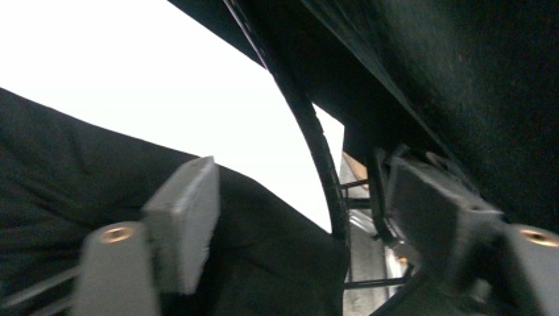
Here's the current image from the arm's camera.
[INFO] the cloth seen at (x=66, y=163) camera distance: 13.2 cm
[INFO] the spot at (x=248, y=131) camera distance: 22.8 cm
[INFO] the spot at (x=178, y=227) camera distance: 6.8 cm
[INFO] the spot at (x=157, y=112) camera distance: 18.7 cm
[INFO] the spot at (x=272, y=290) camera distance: 15.3 cm
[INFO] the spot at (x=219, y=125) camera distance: 21.3 cm
